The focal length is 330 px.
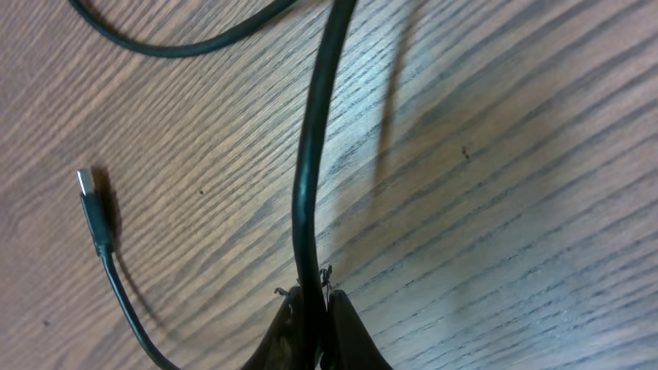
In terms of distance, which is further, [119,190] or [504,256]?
[119,190]

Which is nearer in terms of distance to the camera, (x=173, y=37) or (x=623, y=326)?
(x=623, y=326)

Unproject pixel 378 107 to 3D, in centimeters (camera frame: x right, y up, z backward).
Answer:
(2.1, 3.1, -13.5)

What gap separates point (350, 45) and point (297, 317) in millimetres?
104

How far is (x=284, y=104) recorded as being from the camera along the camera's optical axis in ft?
0.47

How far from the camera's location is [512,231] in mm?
130

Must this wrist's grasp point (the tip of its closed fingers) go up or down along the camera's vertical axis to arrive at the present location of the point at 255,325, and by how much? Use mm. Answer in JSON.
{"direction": "down", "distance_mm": 39}

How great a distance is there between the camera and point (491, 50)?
120 mm

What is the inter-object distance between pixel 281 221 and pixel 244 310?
5.6cm

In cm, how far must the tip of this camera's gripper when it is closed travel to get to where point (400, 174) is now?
6.5

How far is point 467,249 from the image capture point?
0.448 ft

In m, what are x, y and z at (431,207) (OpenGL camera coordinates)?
(0.043, -0.010, -0.137)

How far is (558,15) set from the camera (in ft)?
0.37

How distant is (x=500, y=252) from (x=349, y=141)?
7.6 centimetres

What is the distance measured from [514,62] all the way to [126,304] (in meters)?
0.23

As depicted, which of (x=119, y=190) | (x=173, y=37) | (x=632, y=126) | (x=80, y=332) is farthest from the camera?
(x=80, y=332)

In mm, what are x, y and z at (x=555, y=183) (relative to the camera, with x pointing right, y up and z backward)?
(86, 0, -123)

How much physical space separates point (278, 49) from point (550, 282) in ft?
0.48

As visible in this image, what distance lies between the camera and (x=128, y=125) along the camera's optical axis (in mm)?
169

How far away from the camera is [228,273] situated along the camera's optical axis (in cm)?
17.1

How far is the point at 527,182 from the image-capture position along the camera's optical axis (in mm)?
126

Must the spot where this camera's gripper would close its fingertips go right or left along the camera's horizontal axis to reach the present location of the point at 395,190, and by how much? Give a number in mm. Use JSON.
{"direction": "right", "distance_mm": 29}

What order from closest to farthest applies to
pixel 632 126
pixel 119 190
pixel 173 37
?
pixel 632 126 < pixel 173 37 < pixel 119 190

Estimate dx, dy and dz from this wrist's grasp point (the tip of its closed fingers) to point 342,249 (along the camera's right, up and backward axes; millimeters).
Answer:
(8, 5, -56)

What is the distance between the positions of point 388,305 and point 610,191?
96 millimetres

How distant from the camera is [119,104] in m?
0.17

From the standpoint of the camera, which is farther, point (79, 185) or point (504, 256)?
point (79, 185)
